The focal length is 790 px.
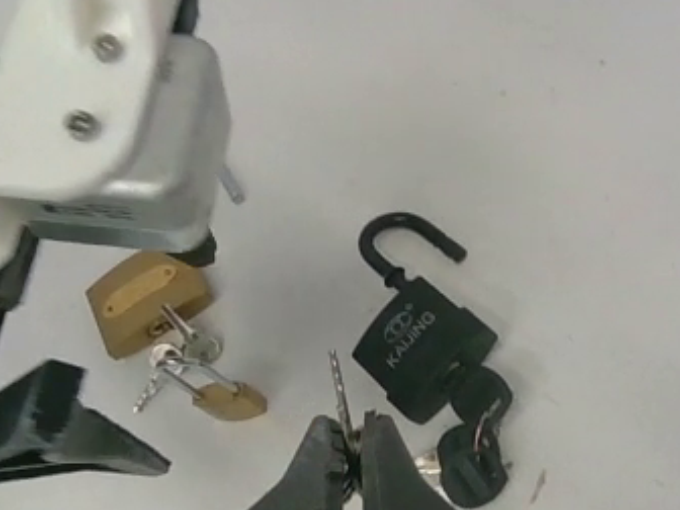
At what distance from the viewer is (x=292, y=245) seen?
450 millimetres

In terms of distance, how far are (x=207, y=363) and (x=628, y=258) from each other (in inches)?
8.86

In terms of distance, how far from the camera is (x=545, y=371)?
0.364m

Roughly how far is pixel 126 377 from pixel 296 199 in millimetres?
141

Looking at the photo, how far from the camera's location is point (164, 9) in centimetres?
17.2

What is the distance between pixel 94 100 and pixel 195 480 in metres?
0.278

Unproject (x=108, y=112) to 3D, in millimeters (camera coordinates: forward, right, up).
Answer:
(165, -47, 29)

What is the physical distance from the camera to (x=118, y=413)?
1.434 ft

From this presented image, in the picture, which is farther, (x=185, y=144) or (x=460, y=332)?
(x=460, y=332)

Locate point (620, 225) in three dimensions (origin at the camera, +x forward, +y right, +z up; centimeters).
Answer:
(38.5, 13.7, 1.4)

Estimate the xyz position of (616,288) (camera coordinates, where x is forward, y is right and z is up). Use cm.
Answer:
(37.1, 13.1, -1.6)

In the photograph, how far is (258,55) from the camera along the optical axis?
53.3 cm

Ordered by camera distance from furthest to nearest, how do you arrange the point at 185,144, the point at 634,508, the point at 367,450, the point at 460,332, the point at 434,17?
the point at 434,17
the point at 460,332
the point at 634,508
the point at 185,144
the point at 367,450

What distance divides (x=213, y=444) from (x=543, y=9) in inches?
12.14

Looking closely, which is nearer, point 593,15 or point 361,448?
point 361,448

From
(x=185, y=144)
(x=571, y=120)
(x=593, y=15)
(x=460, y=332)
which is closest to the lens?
(x=185, y=144)

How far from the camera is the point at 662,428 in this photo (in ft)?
1.092

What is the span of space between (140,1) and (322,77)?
1.116 ft

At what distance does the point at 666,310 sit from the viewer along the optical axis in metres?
0.357

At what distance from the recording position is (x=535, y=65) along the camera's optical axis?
0.450 m

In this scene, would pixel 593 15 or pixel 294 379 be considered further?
pixel 593 15

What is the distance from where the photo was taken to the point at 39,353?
1.575 feet

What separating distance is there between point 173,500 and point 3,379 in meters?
0.152
